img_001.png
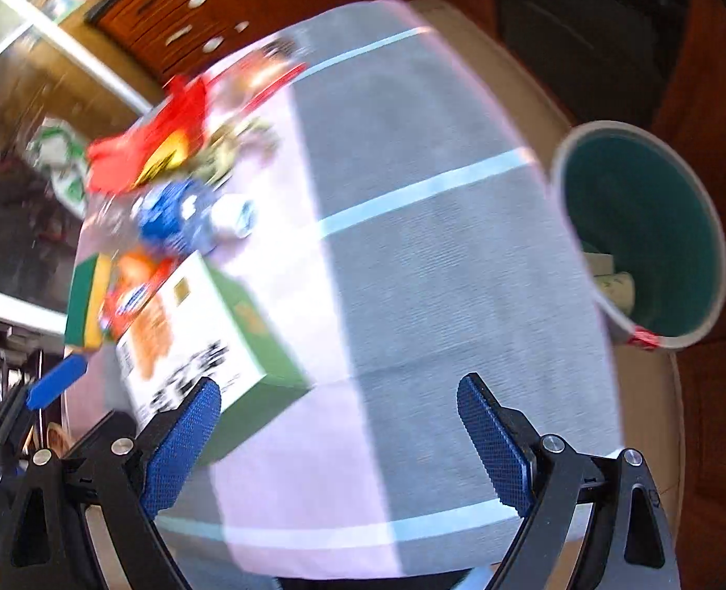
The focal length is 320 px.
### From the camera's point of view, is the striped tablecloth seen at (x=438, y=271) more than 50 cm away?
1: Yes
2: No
2

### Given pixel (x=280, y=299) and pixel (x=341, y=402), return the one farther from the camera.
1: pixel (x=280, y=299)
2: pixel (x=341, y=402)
1

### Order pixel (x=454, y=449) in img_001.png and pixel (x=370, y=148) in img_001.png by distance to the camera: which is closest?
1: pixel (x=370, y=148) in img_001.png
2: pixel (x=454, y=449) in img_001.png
2

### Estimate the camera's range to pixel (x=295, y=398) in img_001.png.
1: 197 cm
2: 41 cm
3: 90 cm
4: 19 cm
4

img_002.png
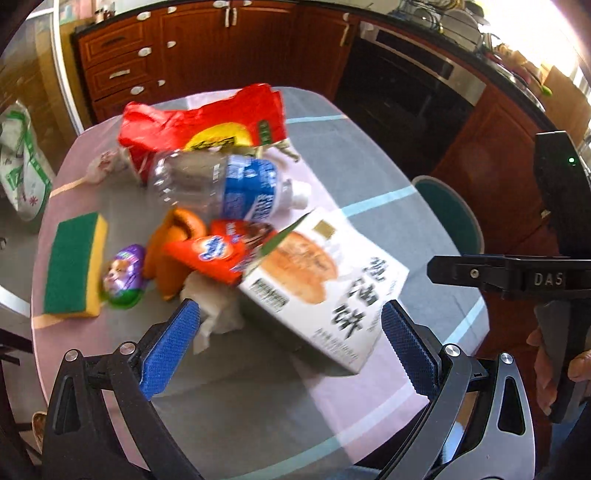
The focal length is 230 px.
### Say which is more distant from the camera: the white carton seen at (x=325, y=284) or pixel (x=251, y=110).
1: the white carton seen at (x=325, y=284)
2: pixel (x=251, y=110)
2

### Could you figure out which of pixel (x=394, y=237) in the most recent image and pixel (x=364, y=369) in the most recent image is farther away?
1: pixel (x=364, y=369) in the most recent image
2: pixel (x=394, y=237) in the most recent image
2

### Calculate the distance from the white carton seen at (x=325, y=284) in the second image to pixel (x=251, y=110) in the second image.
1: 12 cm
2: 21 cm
2

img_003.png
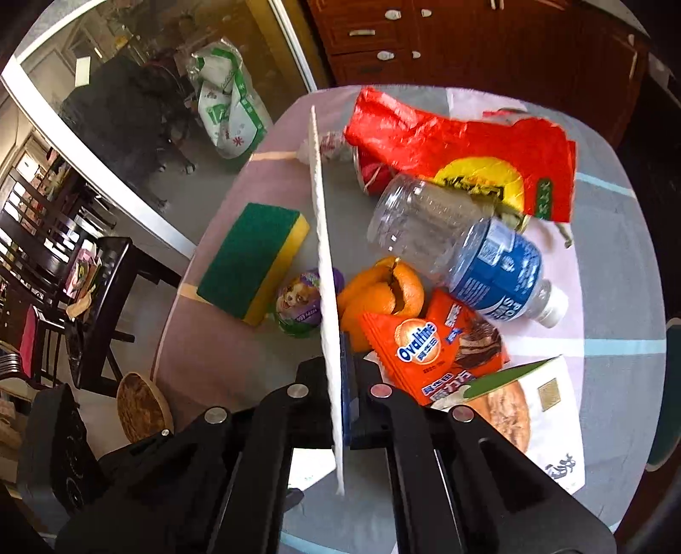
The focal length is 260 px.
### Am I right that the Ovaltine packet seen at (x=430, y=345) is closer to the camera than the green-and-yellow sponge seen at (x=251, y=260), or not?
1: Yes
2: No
1

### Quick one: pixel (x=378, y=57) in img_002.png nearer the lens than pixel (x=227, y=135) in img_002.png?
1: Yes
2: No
2

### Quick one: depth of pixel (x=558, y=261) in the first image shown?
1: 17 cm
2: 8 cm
1

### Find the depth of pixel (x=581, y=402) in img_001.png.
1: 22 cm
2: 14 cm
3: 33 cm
2

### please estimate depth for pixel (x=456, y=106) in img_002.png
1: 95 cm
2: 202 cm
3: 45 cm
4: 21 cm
3

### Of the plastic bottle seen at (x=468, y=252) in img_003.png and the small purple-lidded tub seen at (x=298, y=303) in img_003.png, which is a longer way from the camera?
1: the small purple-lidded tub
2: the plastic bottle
1

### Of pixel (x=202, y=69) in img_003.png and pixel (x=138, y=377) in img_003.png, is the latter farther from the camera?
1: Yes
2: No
2

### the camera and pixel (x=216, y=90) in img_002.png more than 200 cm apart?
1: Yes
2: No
2

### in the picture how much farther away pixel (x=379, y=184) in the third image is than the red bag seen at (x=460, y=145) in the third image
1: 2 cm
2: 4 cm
2

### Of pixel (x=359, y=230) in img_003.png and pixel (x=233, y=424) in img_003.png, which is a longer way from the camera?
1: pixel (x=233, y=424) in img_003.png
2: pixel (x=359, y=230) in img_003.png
2

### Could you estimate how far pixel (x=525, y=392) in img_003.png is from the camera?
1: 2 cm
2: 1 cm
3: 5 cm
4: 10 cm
4

